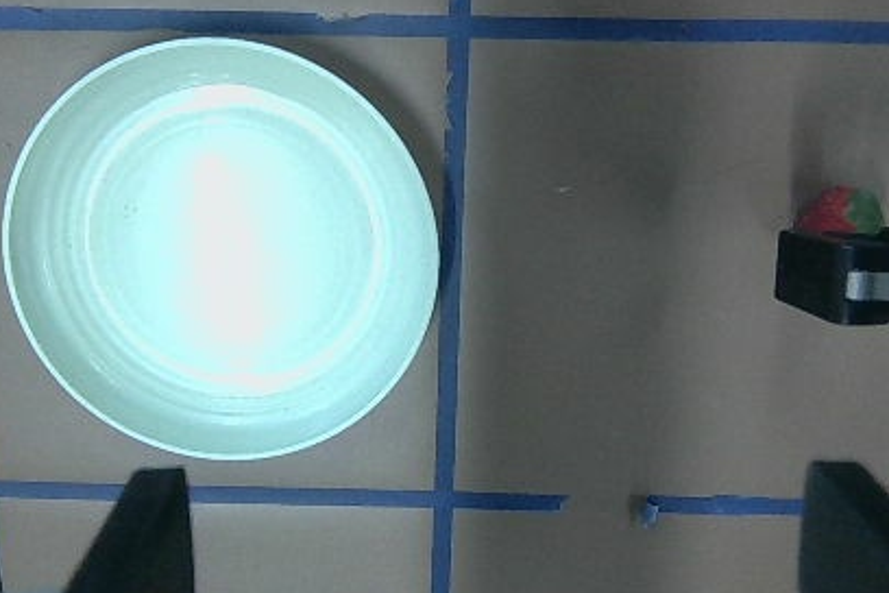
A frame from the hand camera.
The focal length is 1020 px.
- gripper lateral delta to the pale mint plate at [221, 227] (cm): 11.1 left
- remaining stroke from the gripper tips to the pale mint plate at [221, 227] (cm): 31.5
